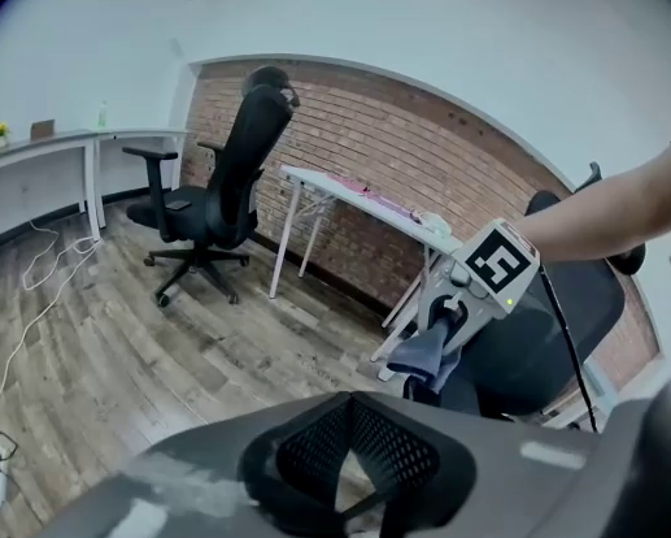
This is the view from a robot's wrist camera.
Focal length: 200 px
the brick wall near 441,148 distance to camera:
94 centimetres.
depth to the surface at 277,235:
154 centimetres.
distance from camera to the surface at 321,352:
95 centimetres.
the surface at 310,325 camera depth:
108 centimetres.
